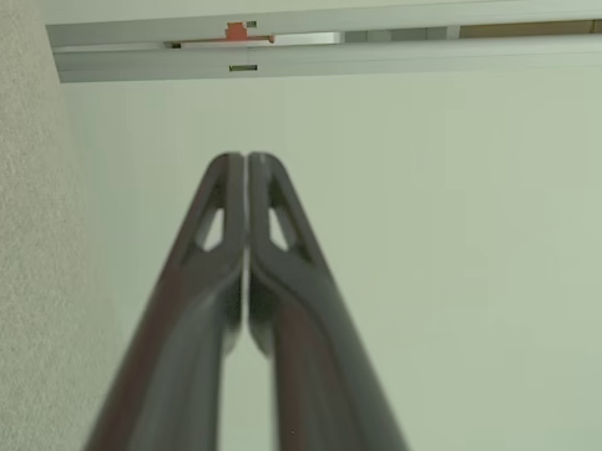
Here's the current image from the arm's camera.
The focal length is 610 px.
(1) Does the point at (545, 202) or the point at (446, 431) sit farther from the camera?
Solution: the point at (446, 431)
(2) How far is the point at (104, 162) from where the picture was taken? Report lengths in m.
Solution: roughly 0.812 metres
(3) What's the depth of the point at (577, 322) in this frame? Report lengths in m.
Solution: roughly 1.060 metres
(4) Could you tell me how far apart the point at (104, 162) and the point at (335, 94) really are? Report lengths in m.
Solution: roughly 0.329 metres
